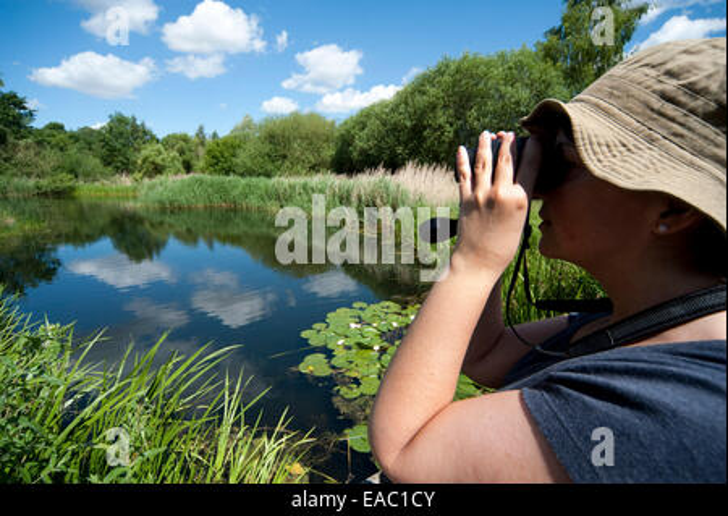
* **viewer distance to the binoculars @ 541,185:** 38 cm
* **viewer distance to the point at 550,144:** 38 cm
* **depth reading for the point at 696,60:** 30 cm
